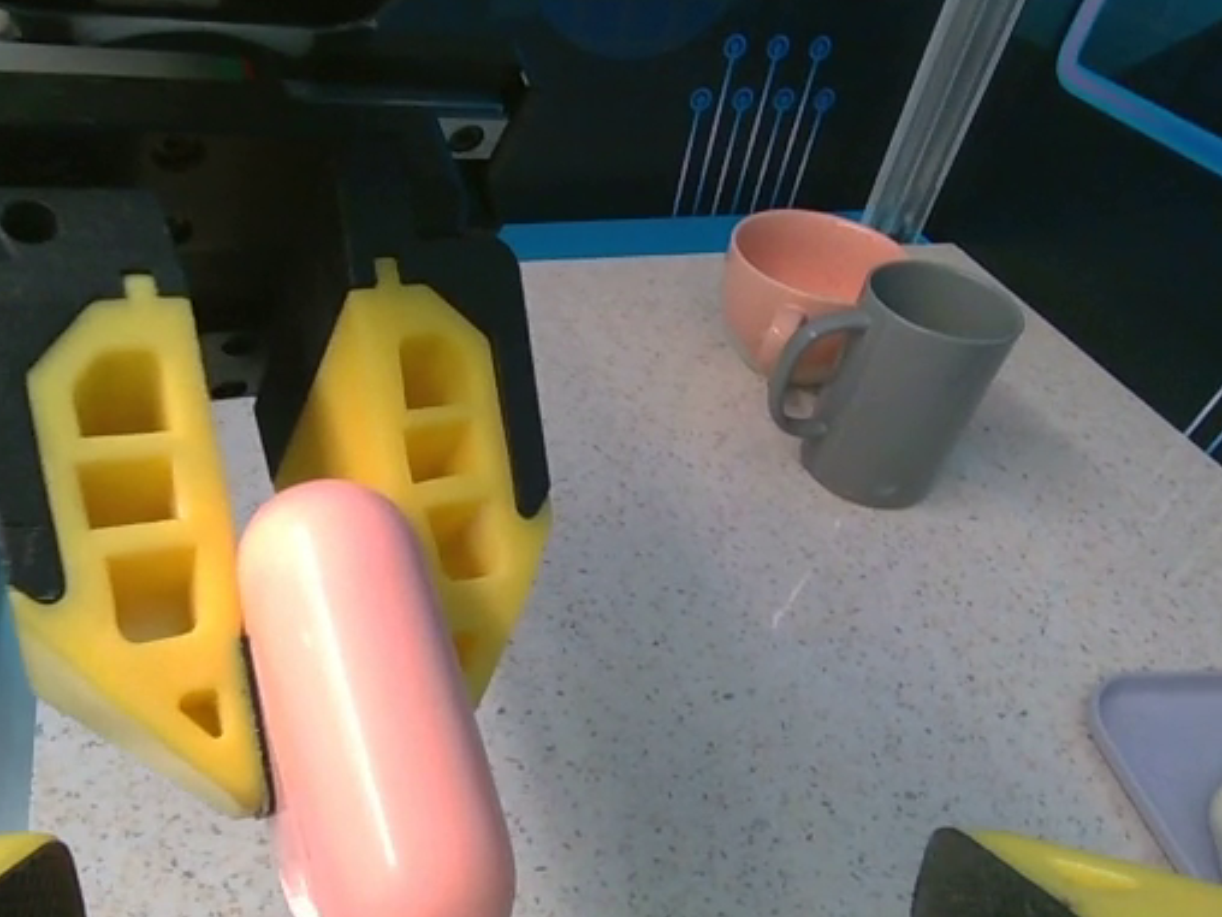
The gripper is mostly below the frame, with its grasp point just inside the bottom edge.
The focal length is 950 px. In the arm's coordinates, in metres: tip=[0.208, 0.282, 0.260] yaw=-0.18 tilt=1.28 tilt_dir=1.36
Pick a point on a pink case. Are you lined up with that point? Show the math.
Pink case: at (374, 742)
Where the gripper would land if lowered vertically: (491, 910)
Gap right in the picture: about -0.014 m
Gap up in the picture: about 0.014 m
Picture right, in the arm's axes = (cos(yaw), sin(yaw)) = (cos(-0.18), sin(-0.18)) = (0.984, -0.179)
Picture up, in the arm's axes = (-sin(yaw), cos(yaw)) = (0.179, 0.984)
Move = gap right * picture right + gap up * picture up = -0.014 * (0.984, -0.179) + 0.014 * (0.179, 0.984) = (-0.011, 0.016) m
Target = tip + move = (0.208, 0.282) + (-0.011, 0.016) = (0.197, 0.298) m
Distance to move = sqrt((-0.011)^2 + 0.016^2) = 0.019 m
Lined up (within 0.02 m)? 0.019 < 0.02, so yes
